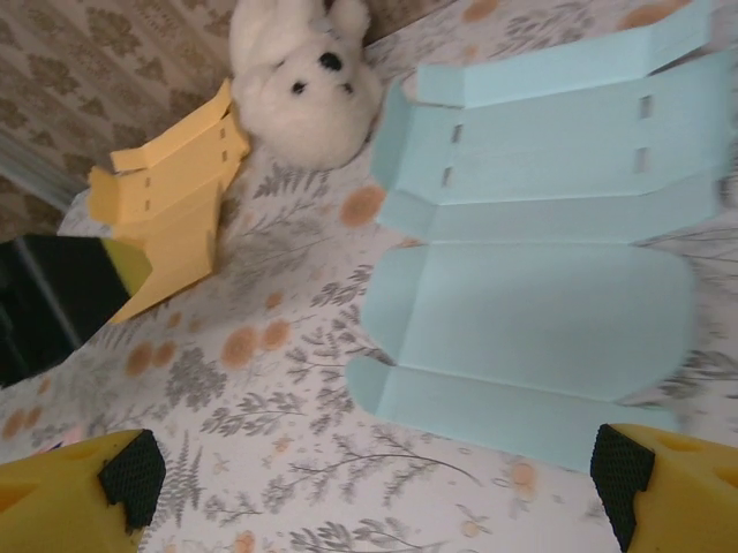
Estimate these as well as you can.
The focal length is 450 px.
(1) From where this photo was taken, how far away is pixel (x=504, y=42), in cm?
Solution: I'd say 44.2 centimeters.
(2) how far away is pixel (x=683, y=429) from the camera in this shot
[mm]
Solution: Estimated at 226 millimeters.
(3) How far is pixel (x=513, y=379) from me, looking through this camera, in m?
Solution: Pixel (x=513, y=379) sits about 0.279 meters away.
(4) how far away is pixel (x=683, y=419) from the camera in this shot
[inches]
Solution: Close to 9.0 inches.
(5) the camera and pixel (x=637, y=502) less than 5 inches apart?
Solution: Yes.
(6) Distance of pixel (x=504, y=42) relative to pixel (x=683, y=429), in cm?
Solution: ~37.9 centimeters
